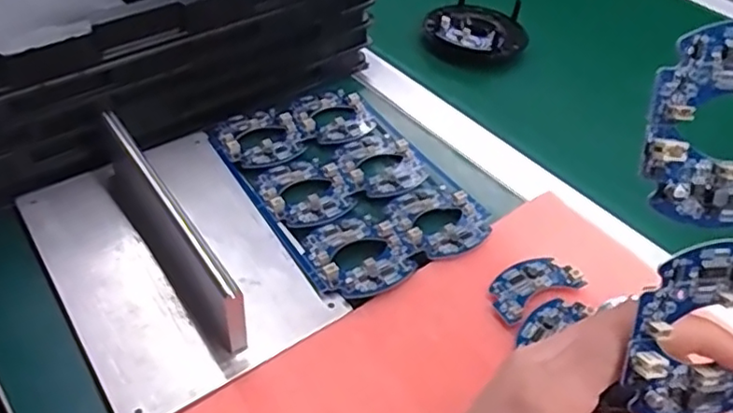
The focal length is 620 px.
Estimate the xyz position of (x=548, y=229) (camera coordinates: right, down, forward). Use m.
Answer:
(0.121, 0.015, 0.416)

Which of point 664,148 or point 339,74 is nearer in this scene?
point 664,148

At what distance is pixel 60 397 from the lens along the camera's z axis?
341 millimetres

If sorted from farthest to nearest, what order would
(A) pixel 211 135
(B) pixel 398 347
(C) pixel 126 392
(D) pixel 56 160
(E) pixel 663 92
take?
(A) pixel 211 135 > (D) pixel 56 160 > (B) pixel 398 347 > (C) pixel 126 392 > (E) pixel 663 92

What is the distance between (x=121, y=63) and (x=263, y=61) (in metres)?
0.118

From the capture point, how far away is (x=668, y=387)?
0.217m

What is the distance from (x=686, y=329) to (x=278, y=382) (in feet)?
0.670

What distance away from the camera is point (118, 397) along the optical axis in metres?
0.317

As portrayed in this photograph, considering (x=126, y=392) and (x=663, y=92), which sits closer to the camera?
(x=663, y=92)

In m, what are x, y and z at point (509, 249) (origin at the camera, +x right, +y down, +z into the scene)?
(0.093, 0.028, 0.406)

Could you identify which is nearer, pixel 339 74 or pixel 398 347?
pixel 398 347

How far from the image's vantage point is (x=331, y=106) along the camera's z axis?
0.510 m

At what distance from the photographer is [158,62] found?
1.375 ft

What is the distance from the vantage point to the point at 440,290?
0.383 meters

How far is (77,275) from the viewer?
36.8cm

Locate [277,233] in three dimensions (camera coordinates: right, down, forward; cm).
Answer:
(-5.8, 1.7, 40.4)

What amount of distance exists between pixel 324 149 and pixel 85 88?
0.563ft

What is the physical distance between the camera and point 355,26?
531mm

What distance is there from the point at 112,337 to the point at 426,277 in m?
0.187

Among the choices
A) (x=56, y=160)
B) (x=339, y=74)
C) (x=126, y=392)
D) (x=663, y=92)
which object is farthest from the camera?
(x=339, y=74)

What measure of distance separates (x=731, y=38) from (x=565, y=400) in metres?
0.129

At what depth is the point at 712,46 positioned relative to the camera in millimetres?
195

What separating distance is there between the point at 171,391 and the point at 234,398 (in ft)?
0.110
